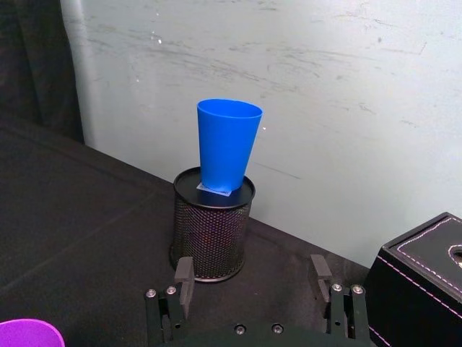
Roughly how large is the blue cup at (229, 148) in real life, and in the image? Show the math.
Physical size ≈ 9.6 cm
Edge pixels: (229, 100), (229, 191)
Size in pixels = 191 − 100 = 91 px
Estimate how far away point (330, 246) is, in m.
0.667
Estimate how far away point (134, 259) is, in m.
0.320
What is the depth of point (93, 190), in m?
0.428
